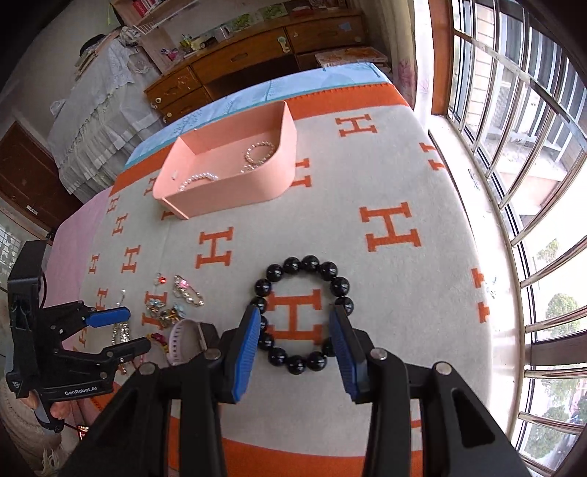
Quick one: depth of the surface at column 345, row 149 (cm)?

22.9cm.

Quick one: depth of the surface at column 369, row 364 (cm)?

7.2cm.

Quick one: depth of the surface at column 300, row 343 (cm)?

16.5cm.

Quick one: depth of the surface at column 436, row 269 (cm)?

15.3cm.

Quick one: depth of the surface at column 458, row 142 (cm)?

58.4cm.

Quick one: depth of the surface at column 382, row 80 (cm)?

27.5cm.

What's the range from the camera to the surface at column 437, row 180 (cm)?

18.0cm.

